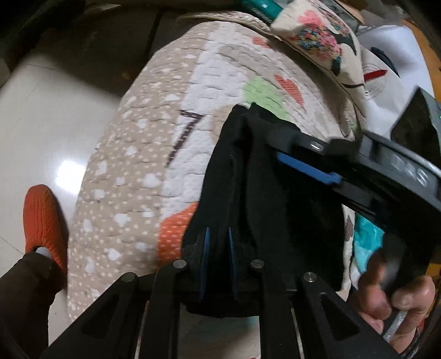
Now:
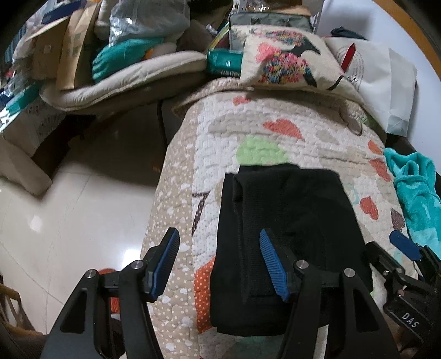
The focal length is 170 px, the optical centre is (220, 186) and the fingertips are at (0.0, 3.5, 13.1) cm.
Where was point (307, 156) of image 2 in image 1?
[303, 128]
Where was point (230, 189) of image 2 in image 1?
[234, 126]
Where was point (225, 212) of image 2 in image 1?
[221, 151]
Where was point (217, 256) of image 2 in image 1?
[199, 208]
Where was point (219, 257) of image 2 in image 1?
[201, 210]
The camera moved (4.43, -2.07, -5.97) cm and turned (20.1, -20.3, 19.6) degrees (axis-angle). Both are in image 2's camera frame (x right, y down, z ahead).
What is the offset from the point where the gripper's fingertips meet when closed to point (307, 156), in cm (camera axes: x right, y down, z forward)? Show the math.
Same point in image 1: (303, 128)
Lens distortion: noticeable, but triangulation still works here
Without the rotation = (303, 128) rotated by (-20.1, 20.3, -19.6) degrees = (362, 144)
Disparity in x = 362 - 307 = 55 px
Pixels from centre = 362 - 220 = 142 px
Depth = (focal length × move right - pixels from centre × move ahead) / disparity = (170 × 4.43 - 142 × (-5.97)) / 55 = (753.1 - (-847.74)) / 55 = 1600.84 / 55 = 29.1 cm
Right of the camera ≈ 16.7 cm
Down from the camera ≈ -5.6 cm
Offset = (right, down, depth) - fingertips = (16.7, -5.6, 29.1) - (0.0, 3.5, 13.1) = (16.7, -9.1, 16.0) cm
Between the fingers? no
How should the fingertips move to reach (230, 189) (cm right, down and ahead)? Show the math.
Same point in image 1: (234, 126)
Lens distortion: small
Without the rotation = (234, 126) rotated by (-20.1, 20.3, -19.6) degrees = (284, 174)
Disparity in x = 284 - 230 = 54 px
Pixels from centre = 284 - 220 = 64 px
Depth = (focal length × move right - pixels from centre × move ahead) / disparity = (170 × 4.43 - 64 × (-5.97)) / 54 = (753.1 - (-382.08)) / 54 = 1135.18 / 54 = 21.0 cm
Right of the camera = (x - centre x) × depth / focal length = (230 - 220) × 21.0 / 170 = 1.2 cm
Down from the camera = (y - centre y) × depth / focal length = (189 - 186) × 21.0 / 170 = 0.4 cm
Offset = (right, down, depth) - fingertips = (1.2, 0.4, 21.0) - (0.0, 3.5, 13.1) = (1.2, -3.1, 7.9) cm
Between the fingers? no
